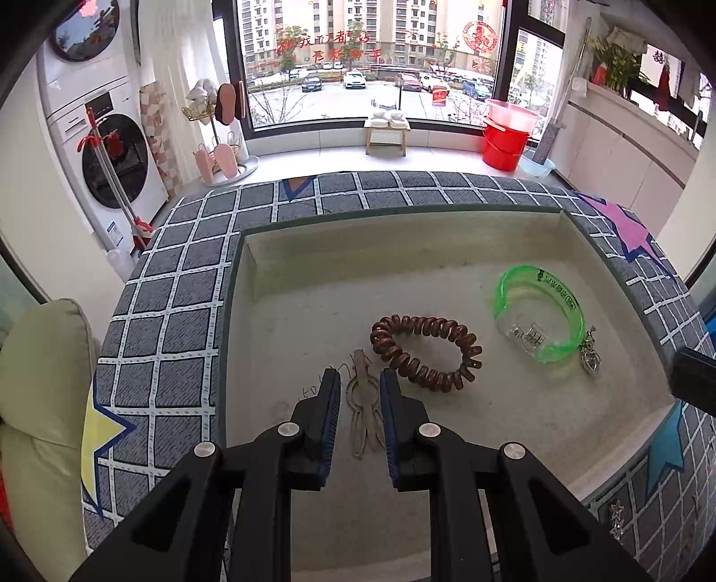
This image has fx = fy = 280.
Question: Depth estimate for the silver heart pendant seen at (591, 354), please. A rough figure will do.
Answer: Around 14 cm.

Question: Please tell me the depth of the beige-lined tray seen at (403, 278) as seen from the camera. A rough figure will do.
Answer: Around 19 cm.

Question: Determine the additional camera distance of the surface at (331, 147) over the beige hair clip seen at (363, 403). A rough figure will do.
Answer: Around 148 cm.

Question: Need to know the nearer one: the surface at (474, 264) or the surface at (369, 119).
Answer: The surface at (474, 264).

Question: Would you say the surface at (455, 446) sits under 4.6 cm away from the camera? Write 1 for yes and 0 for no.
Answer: 0

